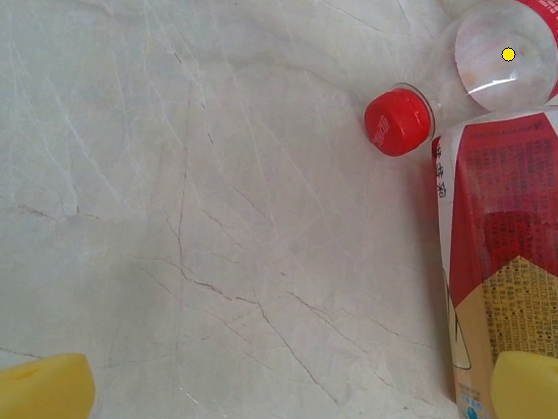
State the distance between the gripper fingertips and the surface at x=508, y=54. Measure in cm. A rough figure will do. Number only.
18

